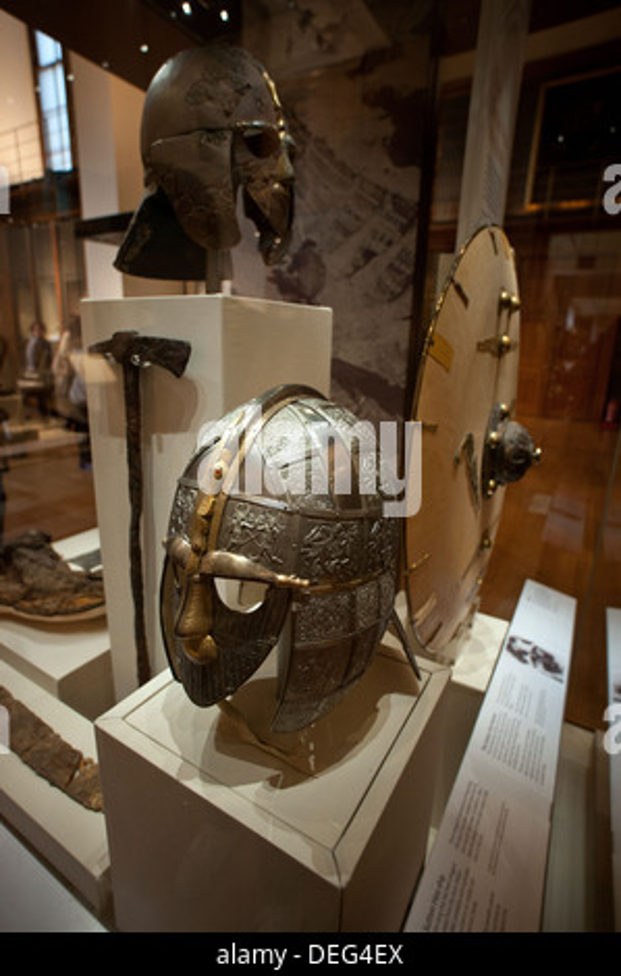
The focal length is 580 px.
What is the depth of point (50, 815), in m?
0.866
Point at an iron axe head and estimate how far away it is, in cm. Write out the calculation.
Pixel: (144, 351)
Opposite edges: (92, 345), (187, 356)
Apparent size = √((187 - 92)² + (356 - 345)²) = 96 px
True size ≈ 14.2 cm
Distance from the camera = focal length × true size / apparent size = 580 × 14.2 / 96 = 85.8 cm
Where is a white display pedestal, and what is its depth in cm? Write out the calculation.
Pixel: (177, 420)
Opposite edges: (119, 698), (235, 300)
Apparent size = √((235 - 119)² + (698 - 300)²) = 415 px
True size ≈ 65.1 cm
Distance from the camera = focal length × true size / apparent size = 580 × 65.1 / 415 = 91.0 cm
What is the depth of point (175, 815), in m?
0.692
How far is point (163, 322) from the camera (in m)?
0.870
